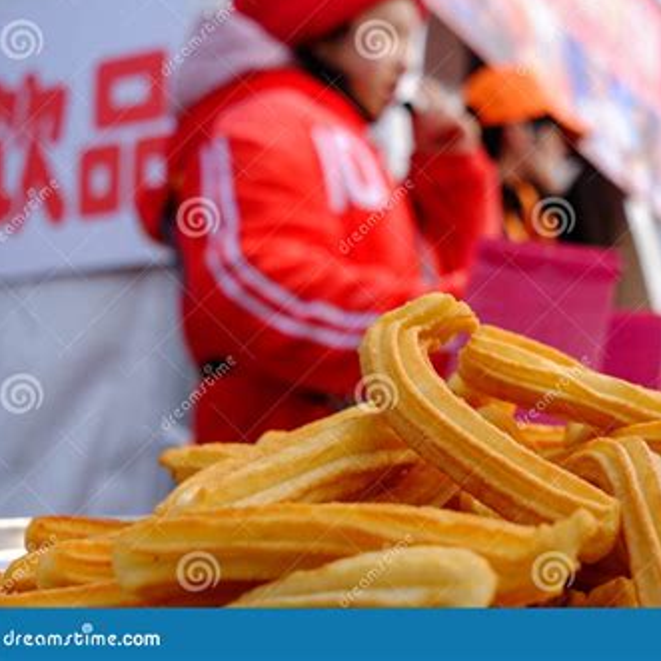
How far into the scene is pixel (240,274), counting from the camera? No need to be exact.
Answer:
about 3.15 meters
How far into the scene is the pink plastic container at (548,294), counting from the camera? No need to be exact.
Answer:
about 2.74 meters
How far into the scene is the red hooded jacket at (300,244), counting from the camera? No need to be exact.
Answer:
about 3.19 meters
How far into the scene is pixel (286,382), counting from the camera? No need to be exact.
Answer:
about 3.18 meters
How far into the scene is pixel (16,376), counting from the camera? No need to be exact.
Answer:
about 3.59 meters
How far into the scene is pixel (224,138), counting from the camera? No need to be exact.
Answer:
about 3.26 meters
